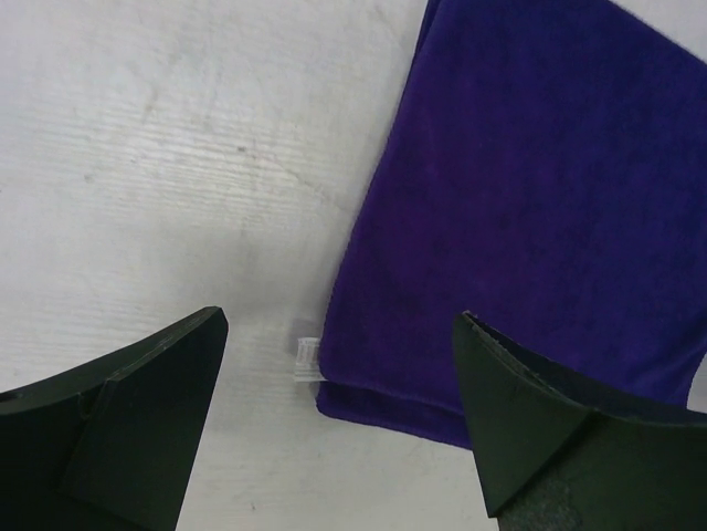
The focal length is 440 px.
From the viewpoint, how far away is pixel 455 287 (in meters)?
0.266

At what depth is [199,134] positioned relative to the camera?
222 millimetres

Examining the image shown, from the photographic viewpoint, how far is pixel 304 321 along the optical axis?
24.7cm

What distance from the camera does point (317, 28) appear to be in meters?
0.231

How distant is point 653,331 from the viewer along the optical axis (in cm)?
31.7

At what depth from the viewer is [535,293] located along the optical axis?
283mm

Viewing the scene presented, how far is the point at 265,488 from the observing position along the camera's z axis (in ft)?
0.830

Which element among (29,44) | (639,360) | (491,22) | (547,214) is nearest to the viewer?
(29,44)

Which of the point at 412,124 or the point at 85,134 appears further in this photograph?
the point at 412,124

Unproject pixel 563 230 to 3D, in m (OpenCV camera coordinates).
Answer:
(0.139, -0.026, 0.283)

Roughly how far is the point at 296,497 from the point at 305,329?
104 mm

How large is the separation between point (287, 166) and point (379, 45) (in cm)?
8.6

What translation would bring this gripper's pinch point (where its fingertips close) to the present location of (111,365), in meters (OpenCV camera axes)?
(-0.047, 0.003, -0.056)

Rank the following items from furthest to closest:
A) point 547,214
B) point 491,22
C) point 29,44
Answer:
point 547,214 → point 491,22 → point 29,44

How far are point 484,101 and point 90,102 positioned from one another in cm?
21.1

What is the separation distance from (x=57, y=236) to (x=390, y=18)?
209 mm

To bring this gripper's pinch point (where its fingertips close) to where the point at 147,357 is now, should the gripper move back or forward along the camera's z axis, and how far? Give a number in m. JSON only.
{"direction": "back", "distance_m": 0.052}

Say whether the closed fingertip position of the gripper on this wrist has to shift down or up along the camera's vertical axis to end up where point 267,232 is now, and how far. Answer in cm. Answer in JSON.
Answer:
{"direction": "up", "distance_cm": 3.8}

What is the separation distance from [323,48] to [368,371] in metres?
0.181

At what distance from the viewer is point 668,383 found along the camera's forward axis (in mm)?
327

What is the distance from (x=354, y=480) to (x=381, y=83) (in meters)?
0.237

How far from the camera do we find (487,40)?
9.87 inches

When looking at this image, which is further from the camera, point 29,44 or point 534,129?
point 534,129

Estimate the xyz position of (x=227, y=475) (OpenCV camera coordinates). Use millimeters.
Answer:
(-71, 116, 246)

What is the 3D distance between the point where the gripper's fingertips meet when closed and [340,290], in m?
0.094

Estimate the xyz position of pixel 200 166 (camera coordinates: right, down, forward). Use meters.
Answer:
(-0.078, -0.054, 0.223)

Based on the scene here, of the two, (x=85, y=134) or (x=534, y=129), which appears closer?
(x=85, y=134)
